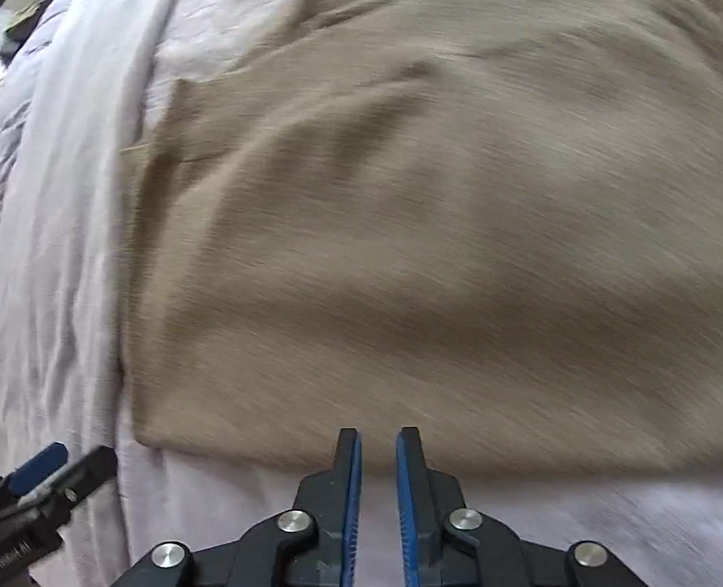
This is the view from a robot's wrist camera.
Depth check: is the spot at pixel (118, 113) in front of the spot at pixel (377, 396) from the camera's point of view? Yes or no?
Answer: no
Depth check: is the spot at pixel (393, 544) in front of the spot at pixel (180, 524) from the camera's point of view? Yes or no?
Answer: yes
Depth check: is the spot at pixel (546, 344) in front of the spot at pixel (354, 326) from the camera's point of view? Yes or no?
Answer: yes
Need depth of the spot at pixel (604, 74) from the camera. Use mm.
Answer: ~165 mm
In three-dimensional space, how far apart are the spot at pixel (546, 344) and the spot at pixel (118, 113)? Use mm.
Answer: ~436 mm
